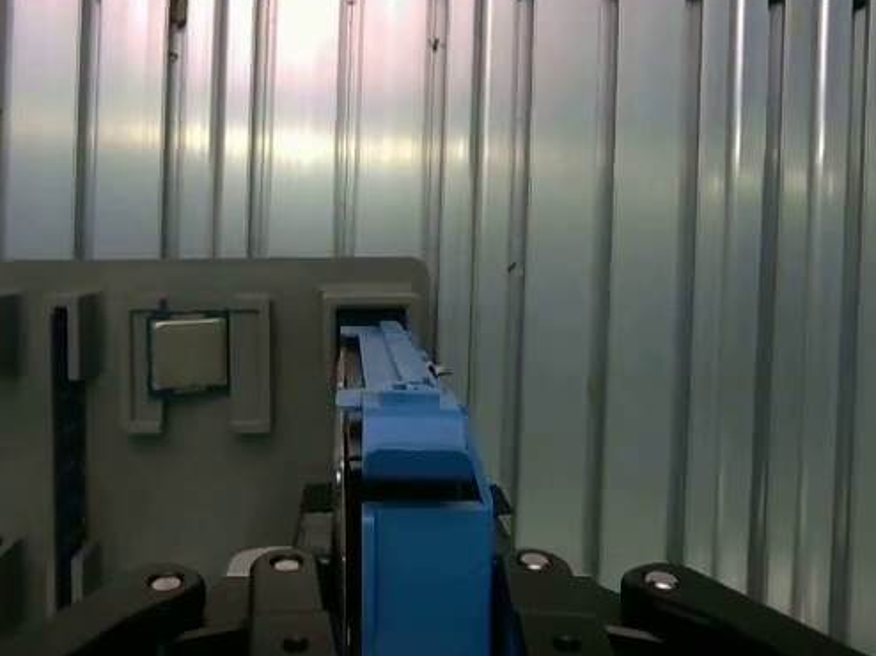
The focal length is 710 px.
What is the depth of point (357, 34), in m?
0.33
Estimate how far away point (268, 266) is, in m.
0.31
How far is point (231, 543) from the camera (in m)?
0.32
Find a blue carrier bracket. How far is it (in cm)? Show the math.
Pixel: (428, 499)
Endpoints: (364, 497), (488, 485)
Span in the image = sqrt((488 - 364)^2 + (497 - 485)^2) = 125 px
Real span ≈ 2.1 cm
Depth = focal length * real span / span in the image = 710 * 2.1 / 125 = 11.9 cm
